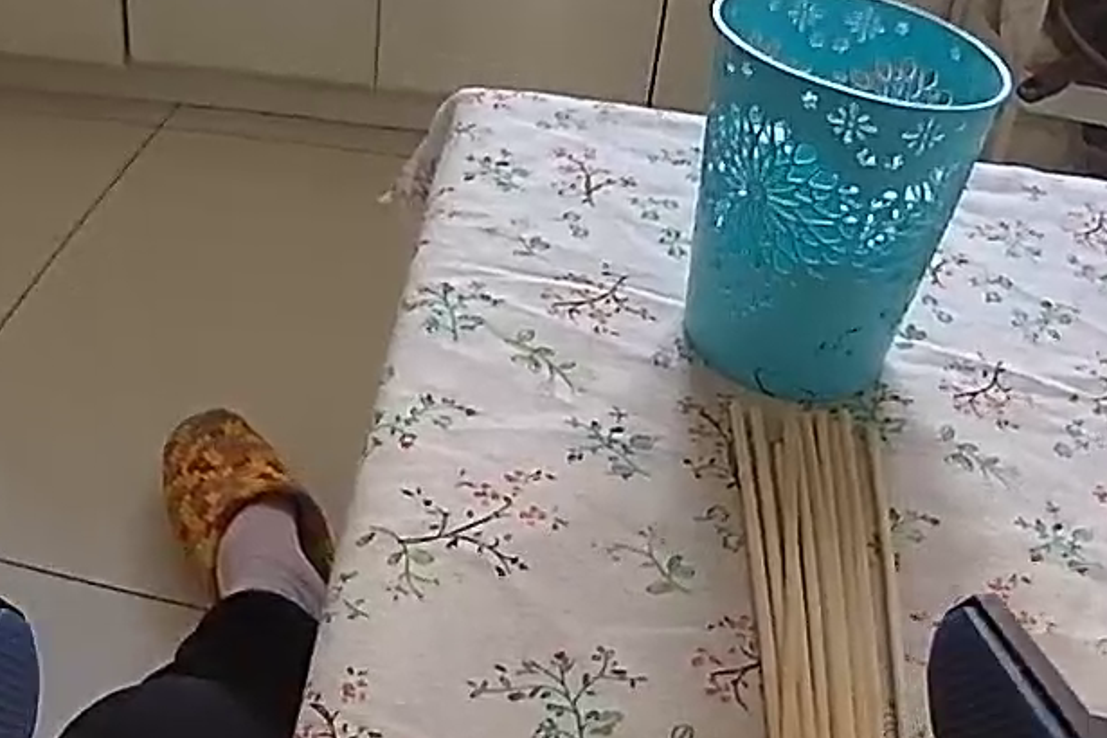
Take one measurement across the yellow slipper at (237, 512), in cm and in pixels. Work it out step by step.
Physical size ≈ 11.4 cm
Endpoints: (185, 551), (290, 474)
Size in pixels = sqrt((290 - 185)^2 + (551 - 474)^2) = 130 px
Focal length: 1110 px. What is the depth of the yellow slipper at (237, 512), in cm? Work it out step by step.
Depth = focal length * physical size / size in pixels = 1110 * 11.4 / 130 = 97.3 cm
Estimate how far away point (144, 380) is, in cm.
110.3
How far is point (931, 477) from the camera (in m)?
0.45
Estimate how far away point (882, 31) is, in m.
0.49
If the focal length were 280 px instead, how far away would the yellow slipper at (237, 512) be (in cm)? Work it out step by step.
Depth = focal length * physical size / size in pixels = 280 * 11.4 / 130 = 24.6 cm
